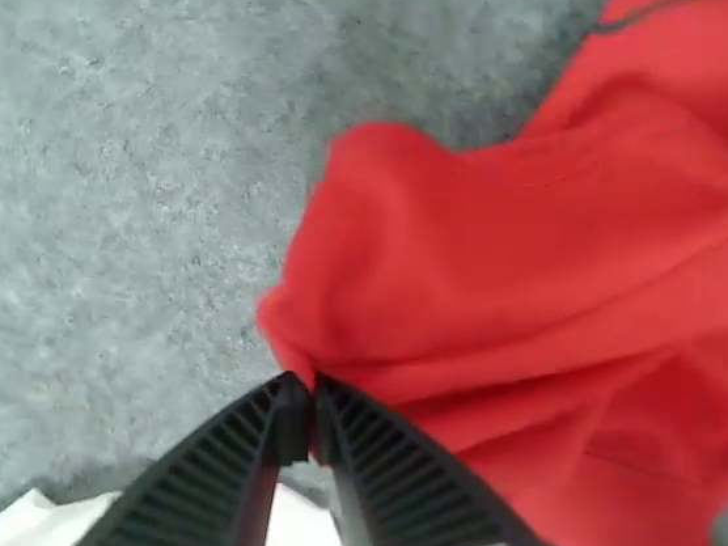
camera distance: the point at column 362, row 503 less than the point at column 142, row 419? Answer yes or no. Answer: yes
Could you work out the distance between the point at column 469, row 121 and the point at column 142, row 419, in inches? Answer: 6.9
How far back from the lens is the point at column 9, row 88, in inches? Answer: 9.3
